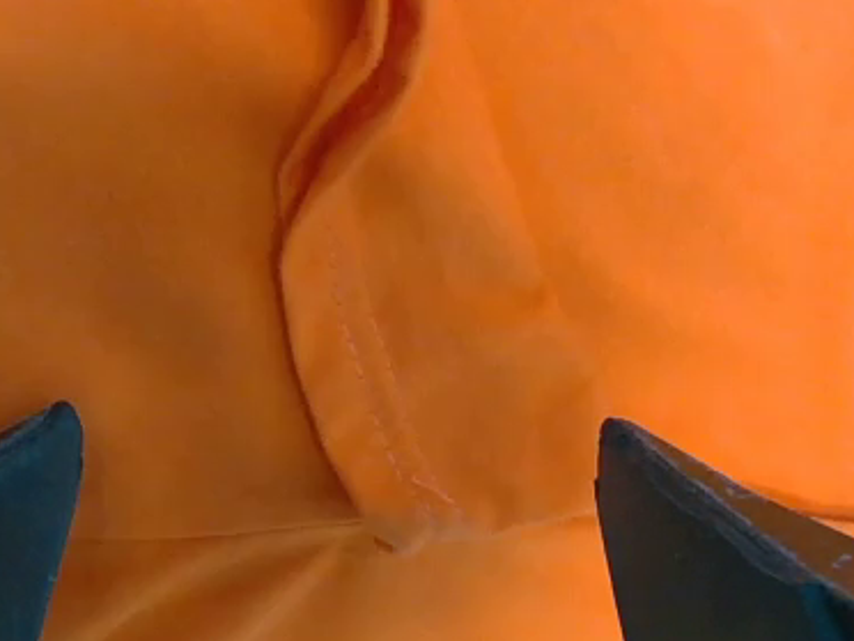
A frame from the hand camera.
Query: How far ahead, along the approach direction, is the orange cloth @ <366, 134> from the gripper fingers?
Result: 4.6 cm
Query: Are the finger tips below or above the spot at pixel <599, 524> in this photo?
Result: Above
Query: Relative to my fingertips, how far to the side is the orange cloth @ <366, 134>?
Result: Right by 0.4 cm
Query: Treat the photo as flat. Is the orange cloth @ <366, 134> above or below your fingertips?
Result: Above
